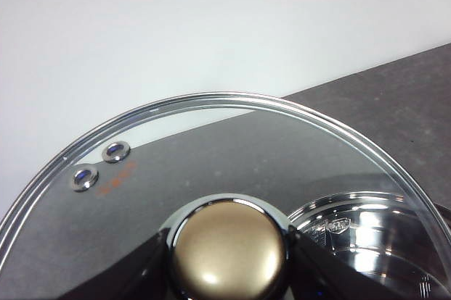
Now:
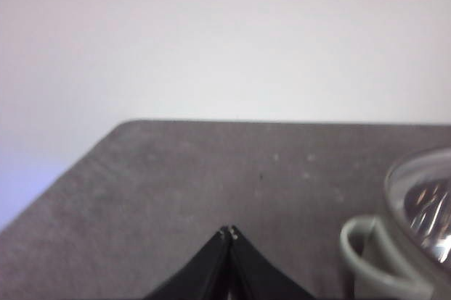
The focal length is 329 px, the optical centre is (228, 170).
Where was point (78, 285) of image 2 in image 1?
out of view
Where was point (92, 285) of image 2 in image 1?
out of view
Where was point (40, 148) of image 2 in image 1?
out of view
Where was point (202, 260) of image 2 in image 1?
on the gripper
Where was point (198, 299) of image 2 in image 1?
on the gripper
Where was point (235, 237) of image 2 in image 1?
on the gripper
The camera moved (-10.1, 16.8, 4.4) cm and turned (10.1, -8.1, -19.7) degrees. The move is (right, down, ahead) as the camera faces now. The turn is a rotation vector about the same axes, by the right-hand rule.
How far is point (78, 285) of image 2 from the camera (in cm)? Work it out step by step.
Match in image 1: out of view, so can't triangulate
Depth ≈ 35.4 cm
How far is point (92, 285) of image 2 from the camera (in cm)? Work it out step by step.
Match in image 1: out of view, so can't triangulate
Depth ≈ 35.3 cm
